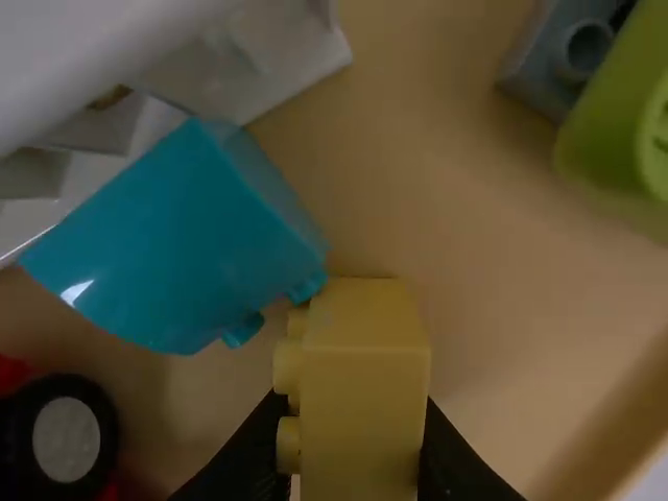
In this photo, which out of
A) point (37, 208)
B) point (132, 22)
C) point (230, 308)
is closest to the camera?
point (132, 22)

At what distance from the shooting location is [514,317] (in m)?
0.093

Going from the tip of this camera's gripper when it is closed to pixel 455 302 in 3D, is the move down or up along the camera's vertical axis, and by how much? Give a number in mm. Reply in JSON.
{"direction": "up", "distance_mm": 24}

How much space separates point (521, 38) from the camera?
78 mm

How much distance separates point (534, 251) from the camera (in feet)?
0.293

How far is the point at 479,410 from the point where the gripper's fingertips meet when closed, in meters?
0.034

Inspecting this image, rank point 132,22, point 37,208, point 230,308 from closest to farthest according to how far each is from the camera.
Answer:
point 132,22, point 230,308, point 37,208

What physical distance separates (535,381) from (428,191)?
0.175 feet

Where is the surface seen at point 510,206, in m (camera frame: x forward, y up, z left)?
(0.087, 0.010, -0.036)

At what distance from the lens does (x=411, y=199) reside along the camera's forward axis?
0.283 feet

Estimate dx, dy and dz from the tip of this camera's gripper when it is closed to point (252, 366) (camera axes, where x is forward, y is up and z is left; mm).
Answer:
(1, 8, 22)

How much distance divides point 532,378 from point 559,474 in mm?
30

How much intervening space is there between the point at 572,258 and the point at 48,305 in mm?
118

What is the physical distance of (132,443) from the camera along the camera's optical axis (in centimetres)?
10.1

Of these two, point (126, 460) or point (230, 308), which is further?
point (126, 460)

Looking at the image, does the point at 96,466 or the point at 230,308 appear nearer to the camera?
the point at 230,308

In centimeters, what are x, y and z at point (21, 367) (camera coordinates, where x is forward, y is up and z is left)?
(8.5, -2.4, 6.8)

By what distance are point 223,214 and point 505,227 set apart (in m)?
0.061

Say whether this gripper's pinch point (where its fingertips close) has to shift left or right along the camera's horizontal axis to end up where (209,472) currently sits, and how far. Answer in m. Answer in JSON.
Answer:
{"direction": "left", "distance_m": 0.019}

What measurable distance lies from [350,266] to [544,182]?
45 mm

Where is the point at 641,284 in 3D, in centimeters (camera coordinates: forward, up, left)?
(9.1, -0.7, -6.8)

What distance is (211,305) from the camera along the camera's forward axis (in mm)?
62

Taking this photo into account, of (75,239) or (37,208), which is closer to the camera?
(75,239)

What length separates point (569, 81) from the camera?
75 mm

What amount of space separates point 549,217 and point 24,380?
0.116m

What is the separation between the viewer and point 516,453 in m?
0.103

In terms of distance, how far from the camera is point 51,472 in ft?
0.256
